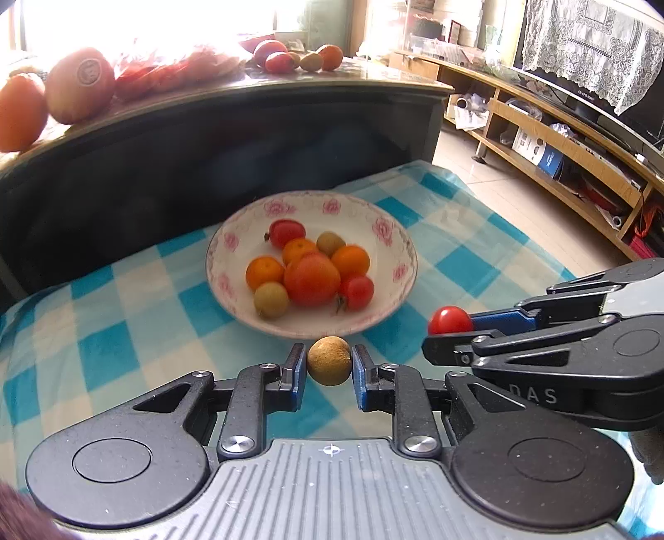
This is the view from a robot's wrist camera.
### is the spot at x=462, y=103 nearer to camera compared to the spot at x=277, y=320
no

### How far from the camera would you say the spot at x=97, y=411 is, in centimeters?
17.3

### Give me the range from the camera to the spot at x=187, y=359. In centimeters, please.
22.0

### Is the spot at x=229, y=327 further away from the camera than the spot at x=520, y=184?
no

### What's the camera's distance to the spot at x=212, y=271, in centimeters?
24.3

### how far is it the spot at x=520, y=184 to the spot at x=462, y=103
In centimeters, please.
47.4

